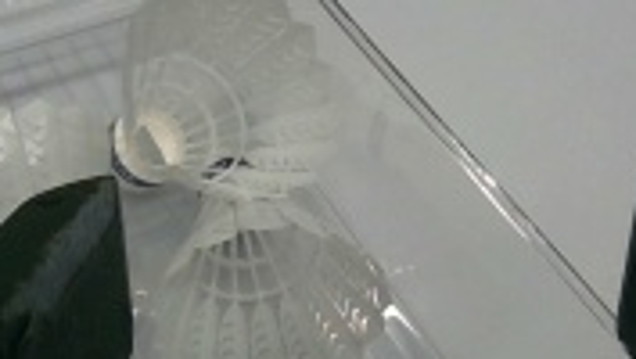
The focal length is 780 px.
depth to pixel <88, 260> ... 90mm
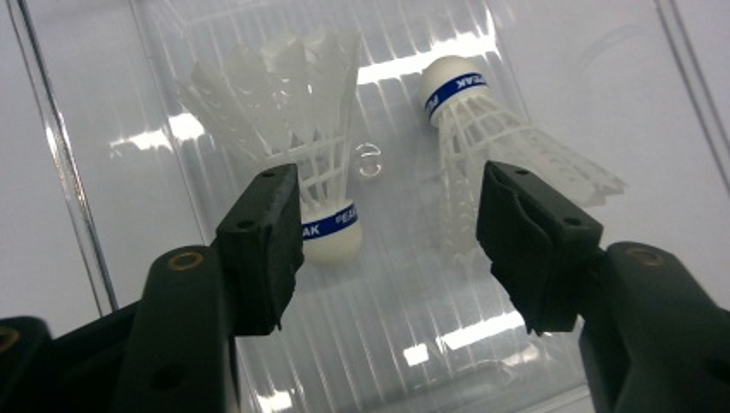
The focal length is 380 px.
depth to pixel <479, 42> ... 174mm
